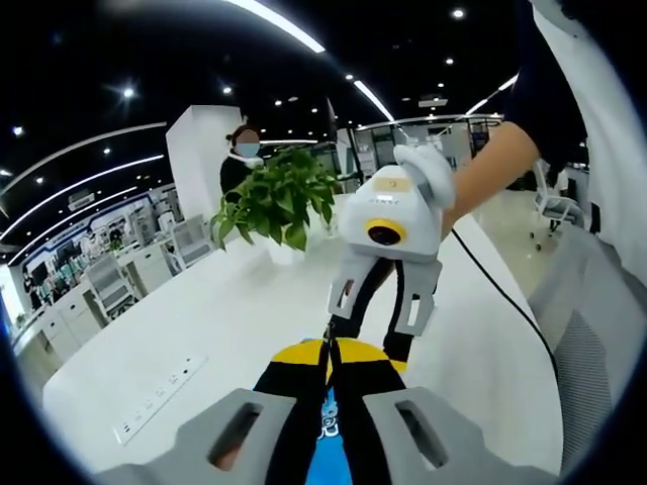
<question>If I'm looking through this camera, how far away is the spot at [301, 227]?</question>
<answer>55.5 cm</answer>
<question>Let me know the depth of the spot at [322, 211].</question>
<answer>61.1 cm</answer>
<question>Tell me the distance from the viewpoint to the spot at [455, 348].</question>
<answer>24.2 cm</answer>
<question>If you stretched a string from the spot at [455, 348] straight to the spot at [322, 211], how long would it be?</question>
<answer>48.5 cm</answer>
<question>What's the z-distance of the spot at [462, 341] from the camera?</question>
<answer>24.8 cm</answer>
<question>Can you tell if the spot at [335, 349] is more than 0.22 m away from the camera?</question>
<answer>nope</answer>
